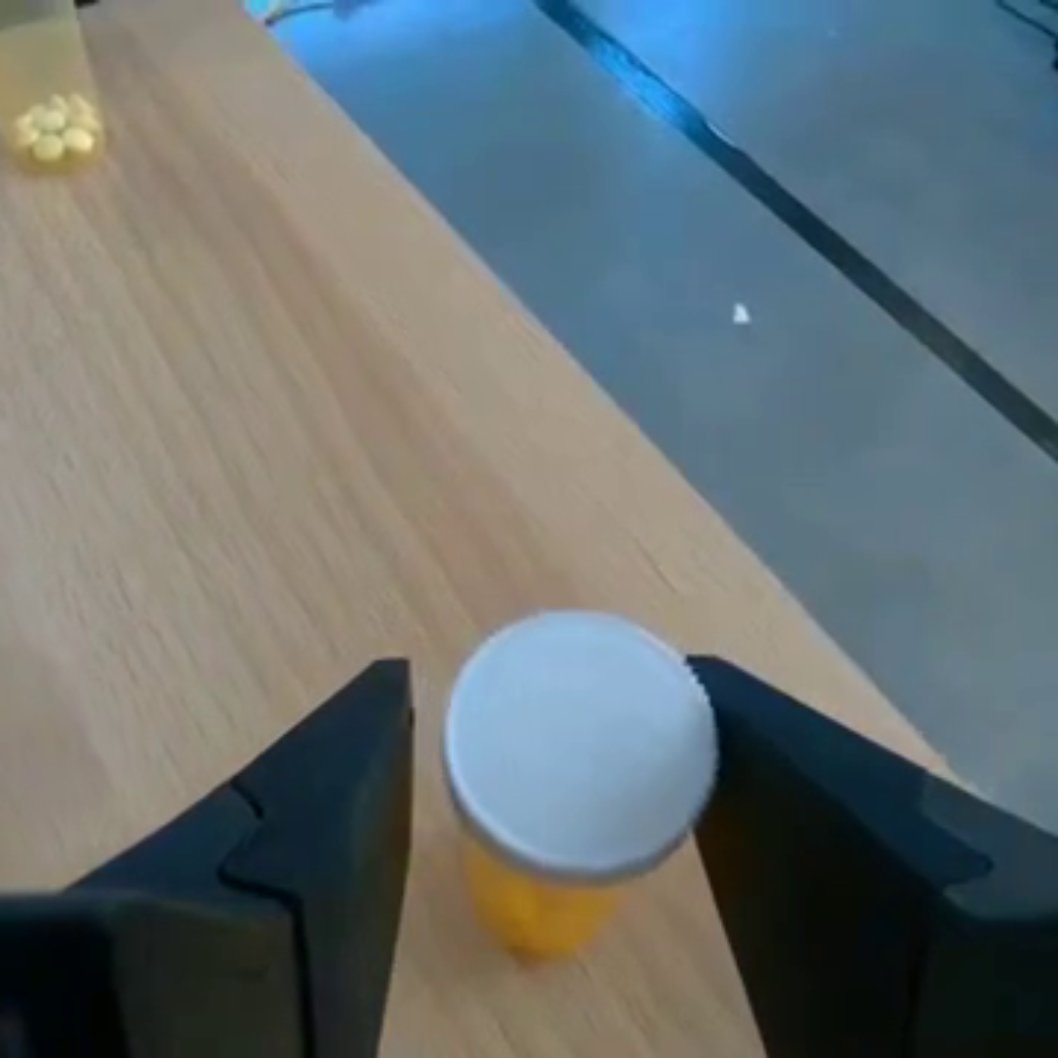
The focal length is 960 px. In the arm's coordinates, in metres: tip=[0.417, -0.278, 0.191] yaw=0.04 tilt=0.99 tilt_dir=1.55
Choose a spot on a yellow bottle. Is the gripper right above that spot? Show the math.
Yellow bottle: pixel (576, 773)
Going straight down, the gripper lands at: (562, 692)
Error right in the picture: about -0.003 m
Error up in the picture: about -0.016 m
Picture right, in the arm's axes = (cos(yaw), sin(yaw)) = (cos(0.04), sin(0.04)) = (0.999, 0.040)
Picture up, in the arm's axes = (-sin(yaw), cos(yaw)) = (-0.040, 0.999)
Move = error right * picture right + error up * picture up = -0.003 * (0.999, 0.040) + (-0.016) * (-0.040, 0.999) = (-0.002, -0.016) m
Goal = tip + move = (0.417, -0.278) + (-0.002, -0.016) = (0.415, -0.294) m
Distance to move = sqrt((-0.002)^2 + (-0.016)^2) = 0.016 m
Lined up (within 0.02 m)? 0.016 < 0.02, so yes
